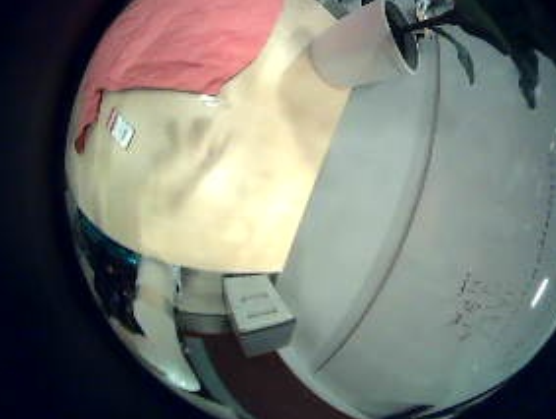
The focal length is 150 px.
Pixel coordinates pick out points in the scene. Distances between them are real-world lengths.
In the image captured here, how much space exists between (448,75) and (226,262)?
1259mm

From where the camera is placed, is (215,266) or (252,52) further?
(215,266)

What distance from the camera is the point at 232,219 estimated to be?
339 millimetres

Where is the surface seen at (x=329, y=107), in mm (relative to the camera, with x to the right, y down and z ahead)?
(118, -264, 306)

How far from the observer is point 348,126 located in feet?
2.559

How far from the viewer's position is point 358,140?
716mm

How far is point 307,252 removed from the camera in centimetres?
103.0

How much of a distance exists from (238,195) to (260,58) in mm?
292

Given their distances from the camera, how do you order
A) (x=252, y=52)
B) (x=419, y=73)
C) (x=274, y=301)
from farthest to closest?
(x=274, y=301) → (x=419, y=73) → (x=252, y=52)

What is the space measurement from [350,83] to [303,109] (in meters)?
0.134

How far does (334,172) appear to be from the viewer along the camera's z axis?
2.834ft

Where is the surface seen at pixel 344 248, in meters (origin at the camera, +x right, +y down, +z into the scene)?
(0.354, 0.235, 0.773)

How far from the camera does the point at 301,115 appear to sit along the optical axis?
29.4cm

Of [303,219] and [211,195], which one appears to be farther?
[303,219]

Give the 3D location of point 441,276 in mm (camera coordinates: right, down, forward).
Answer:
(591, 331, 337)

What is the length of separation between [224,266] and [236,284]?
94.6 cm

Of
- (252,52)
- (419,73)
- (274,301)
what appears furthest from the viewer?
(274,301)

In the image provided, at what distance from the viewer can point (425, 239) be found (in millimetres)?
410

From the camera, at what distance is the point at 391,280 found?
526 mm

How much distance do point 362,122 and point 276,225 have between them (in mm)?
811

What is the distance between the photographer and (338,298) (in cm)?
78.6

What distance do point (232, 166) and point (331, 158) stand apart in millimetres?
793

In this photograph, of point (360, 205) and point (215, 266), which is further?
point (360, 205)
